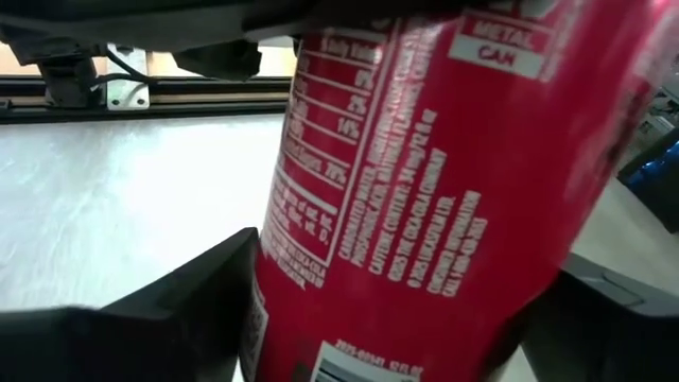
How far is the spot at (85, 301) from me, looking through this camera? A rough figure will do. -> The depth of the spot at (85, 301) is 32 centimeters.
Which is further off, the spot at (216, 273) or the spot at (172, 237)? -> Comparing the spot at (216, 273) with the spot at (172, 237), the object at greater depth is the spot at (172, 237).
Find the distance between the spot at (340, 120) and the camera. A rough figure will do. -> The photo places the spot at (340, 120) at a depth of 6 centimeters.
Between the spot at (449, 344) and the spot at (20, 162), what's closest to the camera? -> Of the spot at (449, 344) and the spot at (20, 162), the one in front from the camera's view is the spot at (449, 344).
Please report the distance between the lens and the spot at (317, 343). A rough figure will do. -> From the viewpoint of this photo, the spot at (317, 343) is 7 centimeters away.
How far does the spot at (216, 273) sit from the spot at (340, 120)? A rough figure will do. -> The actual distance between the spot at (340, 120) and the spot at (216, 273) is close to 4 centimeters.
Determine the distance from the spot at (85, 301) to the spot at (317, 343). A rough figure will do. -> The spot at (85, 301) and the spot at (317, 343) are 36 centimeters apart.
